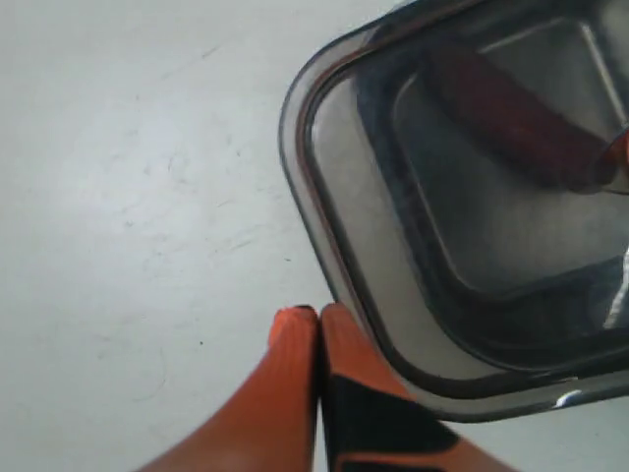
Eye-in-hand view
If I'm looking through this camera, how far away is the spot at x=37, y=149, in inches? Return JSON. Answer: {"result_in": 11.0}
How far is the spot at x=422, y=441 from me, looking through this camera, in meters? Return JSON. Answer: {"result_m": 0.065}
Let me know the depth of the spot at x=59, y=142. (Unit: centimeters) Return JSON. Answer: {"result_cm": 27.6}
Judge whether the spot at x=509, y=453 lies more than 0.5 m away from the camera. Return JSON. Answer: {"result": false}
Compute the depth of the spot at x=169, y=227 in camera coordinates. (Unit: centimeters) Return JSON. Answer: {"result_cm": 26.7}
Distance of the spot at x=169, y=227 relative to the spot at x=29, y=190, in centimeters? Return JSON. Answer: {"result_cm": 8.7}
